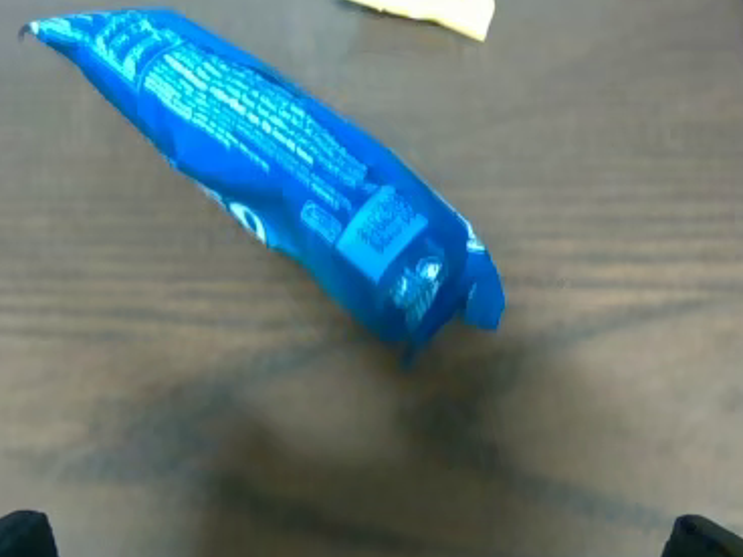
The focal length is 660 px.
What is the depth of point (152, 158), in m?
0.25
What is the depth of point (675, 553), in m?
0.09
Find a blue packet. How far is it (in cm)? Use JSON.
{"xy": [313, 186], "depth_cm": 19.0}
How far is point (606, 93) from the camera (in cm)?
24.9
